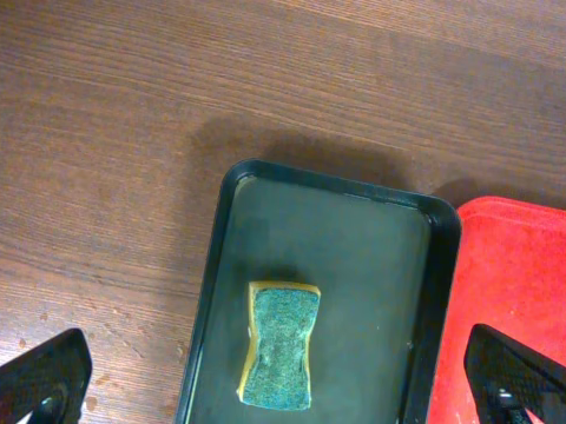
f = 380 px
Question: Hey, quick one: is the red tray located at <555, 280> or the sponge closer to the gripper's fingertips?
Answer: sponge

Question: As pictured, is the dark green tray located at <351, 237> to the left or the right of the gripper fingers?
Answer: right

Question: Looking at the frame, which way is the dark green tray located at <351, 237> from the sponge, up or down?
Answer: up

